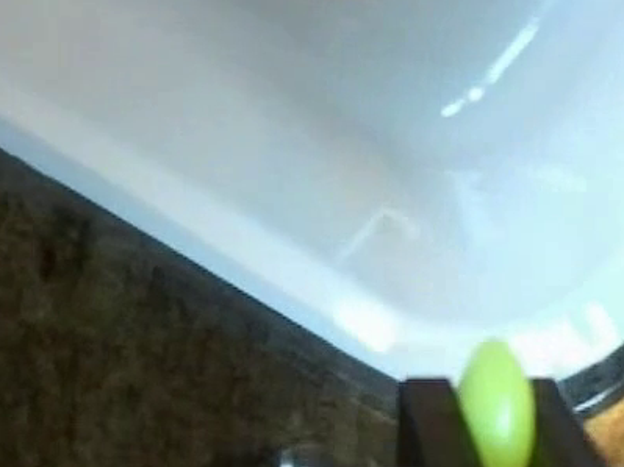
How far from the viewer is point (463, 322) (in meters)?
0.484

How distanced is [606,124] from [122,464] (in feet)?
0.865

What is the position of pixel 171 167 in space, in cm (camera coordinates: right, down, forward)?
(-5.6, -2.5, 45.2)

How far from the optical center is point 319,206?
0.507 m

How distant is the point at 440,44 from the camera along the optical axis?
592 millimetres

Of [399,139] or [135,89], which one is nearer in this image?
[135,89]

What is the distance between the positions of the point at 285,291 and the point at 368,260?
0.181ft

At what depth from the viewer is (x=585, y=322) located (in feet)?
1.532

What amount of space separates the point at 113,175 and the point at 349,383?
0.397ft

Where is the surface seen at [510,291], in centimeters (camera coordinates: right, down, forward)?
(8.4, 2.5, 49.2)

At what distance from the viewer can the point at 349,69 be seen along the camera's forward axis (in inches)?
23.33

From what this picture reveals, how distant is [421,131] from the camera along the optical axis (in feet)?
1.938

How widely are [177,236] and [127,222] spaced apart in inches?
0.80

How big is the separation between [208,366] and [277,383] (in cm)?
2.8

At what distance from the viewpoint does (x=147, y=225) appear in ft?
1.409

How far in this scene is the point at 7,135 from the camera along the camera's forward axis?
1.371 feet

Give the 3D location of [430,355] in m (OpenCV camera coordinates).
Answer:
(0.049, 0.051, 0.472)

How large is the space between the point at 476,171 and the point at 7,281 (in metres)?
0.247

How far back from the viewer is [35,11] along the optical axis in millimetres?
508
